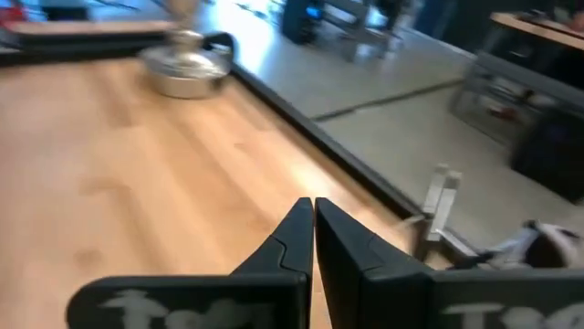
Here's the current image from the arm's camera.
### At what distance from the camera does point (50, 306) appear? Give it in mm.
202 millimeters.

### The container at (185, 75) — depth? Give it in mm.
433 millimeters.

### Work out how far point (235, 114) is from the camera's viewpoint. Give it in mm.
434 millimeters.

### closer to camera: point (147, 70) or point (509, 74)?
Point (147, 70).

